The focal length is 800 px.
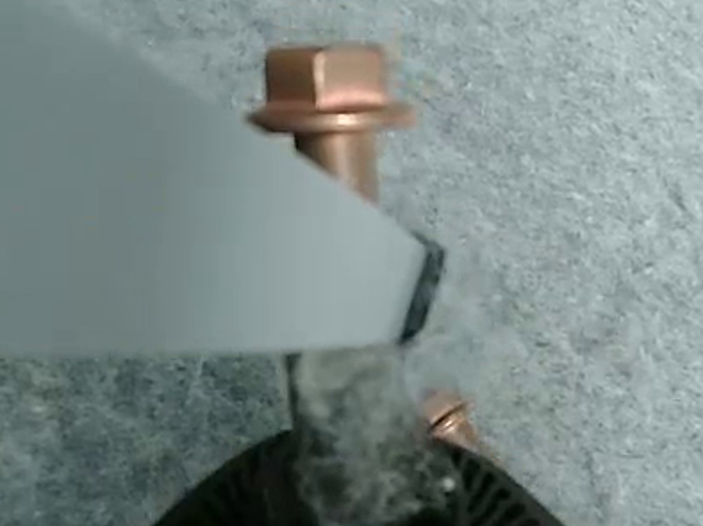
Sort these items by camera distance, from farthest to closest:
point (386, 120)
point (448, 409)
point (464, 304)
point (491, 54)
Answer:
point (491, 54) > point (464, 304) > point (448, 409) > point (386, 120)

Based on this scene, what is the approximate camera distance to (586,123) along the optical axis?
0.312 metres

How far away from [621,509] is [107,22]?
0.698 feet

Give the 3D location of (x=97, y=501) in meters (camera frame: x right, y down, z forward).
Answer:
(-0.054, 0.051, 0.174)

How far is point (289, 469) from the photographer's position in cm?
11.4

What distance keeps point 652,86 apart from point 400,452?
283 millimetres

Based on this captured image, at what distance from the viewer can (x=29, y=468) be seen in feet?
0.573

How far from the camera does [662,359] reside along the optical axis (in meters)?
0.247

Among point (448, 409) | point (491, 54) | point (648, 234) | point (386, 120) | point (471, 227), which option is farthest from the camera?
point (491, 54)

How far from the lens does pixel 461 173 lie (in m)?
0.272

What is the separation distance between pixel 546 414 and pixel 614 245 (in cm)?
8.1

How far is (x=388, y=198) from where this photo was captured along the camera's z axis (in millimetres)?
254

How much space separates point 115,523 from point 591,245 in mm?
175

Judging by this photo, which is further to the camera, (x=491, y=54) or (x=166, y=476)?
(x=491, y=54)

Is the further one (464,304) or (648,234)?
(648,234)

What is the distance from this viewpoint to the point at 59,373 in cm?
19.0

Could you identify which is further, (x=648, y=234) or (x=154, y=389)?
(x=648, y=234)

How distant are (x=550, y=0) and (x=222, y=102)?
0.178 metres

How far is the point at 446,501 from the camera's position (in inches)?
4.47

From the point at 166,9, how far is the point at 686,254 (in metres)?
0.198

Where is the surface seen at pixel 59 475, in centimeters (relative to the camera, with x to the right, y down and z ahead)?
(-6.2, 4.5, 17.5)

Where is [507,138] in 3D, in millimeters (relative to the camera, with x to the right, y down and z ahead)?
(57, -45, 292)

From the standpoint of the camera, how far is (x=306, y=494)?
11.1cm
